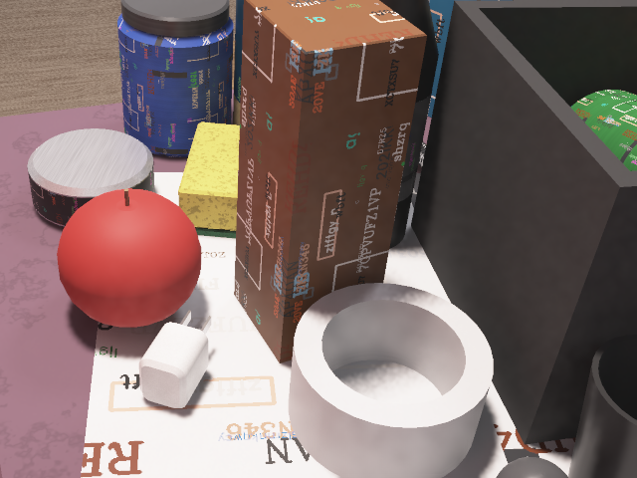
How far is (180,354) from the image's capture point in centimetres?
44.1

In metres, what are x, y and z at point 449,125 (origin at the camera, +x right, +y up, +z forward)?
(0.082, 0.071, 0.524)

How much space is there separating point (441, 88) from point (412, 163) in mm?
52

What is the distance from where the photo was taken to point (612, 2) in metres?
0.524

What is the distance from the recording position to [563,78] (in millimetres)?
543

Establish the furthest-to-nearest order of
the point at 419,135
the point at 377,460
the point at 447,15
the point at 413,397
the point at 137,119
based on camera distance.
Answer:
the point at 447,15, the point at 137,119, the point at 419,135, the point at 413,397, the point at 377,460

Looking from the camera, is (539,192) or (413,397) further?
(413,397)

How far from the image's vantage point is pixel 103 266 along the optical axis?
0.450 m

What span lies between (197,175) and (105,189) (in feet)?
0.203

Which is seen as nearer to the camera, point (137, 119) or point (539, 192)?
point (539, 192)

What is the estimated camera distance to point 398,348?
0.487 meters

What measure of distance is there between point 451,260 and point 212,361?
0.167m

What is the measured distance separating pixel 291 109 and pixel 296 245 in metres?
0.077

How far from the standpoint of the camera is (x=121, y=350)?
0.484m

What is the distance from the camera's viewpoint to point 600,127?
50.0 cm

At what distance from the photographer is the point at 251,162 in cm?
45.1

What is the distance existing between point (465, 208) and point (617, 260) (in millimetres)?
141

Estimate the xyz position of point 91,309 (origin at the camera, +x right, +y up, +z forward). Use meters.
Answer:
(-0.127, -0.039, 0.466)

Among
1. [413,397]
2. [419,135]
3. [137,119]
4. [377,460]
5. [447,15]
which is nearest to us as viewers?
[377,460]

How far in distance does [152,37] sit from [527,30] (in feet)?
0.849

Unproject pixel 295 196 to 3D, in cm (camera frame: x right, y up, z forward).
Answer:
(-1.2, 2.1, 41.3)

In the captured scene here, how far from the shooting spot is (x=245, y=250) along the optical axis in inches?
19.36

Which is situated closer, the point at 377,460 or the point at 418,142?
the point at 377,460
